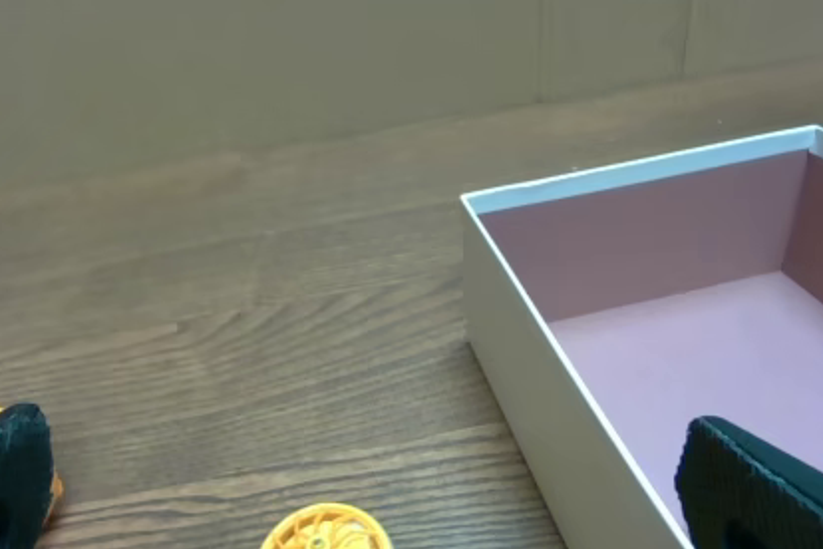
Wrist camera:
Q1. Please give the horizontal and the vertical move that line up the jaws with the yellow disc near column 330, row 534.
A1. Left: 14 mm, down: 141 mm.

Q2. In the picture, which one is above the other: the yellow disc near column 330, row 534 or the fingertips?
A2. The fingertips.

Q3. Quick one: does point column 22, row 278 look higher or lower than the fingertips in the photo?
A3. Higher.

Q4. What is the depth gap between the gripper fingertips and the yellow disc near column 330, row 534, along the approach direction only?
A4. 91 mm.

